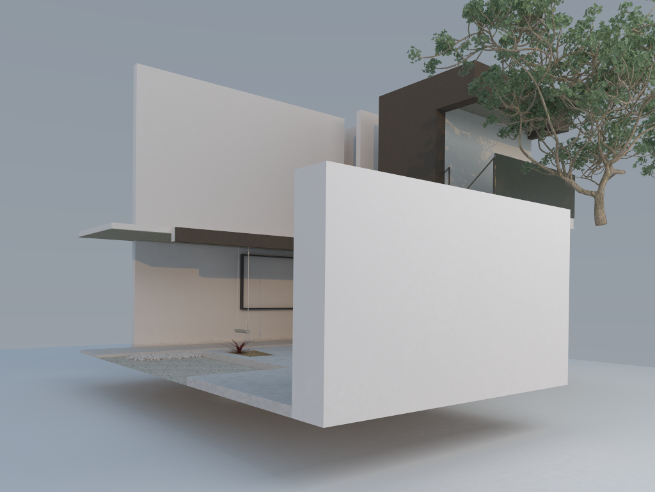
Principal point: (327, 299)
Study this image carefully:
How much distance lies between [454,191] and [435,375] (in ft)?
6.51

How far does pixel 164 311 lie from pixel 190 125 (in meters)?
4.07

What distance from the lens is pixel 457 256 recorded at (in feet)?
20.1

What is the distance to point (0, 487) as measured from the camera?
524 centimetres

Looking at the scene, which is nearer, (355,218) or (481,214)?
(355,218)

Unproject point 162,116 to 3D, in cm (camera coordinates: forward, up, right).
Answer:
(1190, 386, -347)

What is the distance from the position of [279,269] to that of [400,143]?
410 centimetres

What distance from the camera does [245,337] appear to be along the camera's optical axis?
13.2m

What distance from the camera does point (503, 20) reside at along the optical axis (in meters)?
7.60

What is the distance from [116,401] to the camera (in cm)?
936

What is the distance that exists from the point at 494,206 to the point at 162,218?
25.2ft

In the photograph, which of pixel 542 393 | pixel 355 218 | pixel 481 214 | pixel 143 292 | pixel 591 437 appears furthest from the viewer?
pixel 143 292

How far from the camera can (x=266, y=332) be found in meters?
13.6

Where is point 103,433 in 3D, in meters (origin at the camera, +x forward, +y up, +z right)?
(7.28, -1.72, -2.89)

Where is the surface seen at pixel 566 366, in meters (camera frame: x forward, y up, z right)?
(7.60, -0.90, 3.22)

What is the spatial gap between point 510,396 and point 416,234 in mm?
5683

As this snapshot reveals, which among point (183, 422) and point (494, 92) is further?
point (494, 92)

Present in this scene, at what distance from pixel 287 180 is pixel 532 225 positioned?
7976 mm

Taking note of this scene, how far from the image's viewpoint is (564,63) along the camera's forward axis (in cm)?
837

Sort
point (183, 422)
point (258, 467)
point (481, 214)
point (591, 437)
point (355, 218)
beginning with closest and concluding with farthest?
point (355, 218) < point (258, 467) < point (481, 214) < point (591, 437) < point (183, 422)

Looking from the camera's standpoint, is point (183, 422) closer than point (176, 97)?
Yes

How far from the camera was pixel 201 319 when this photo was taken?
12.5m

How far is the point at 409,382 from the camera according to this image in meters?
5.69
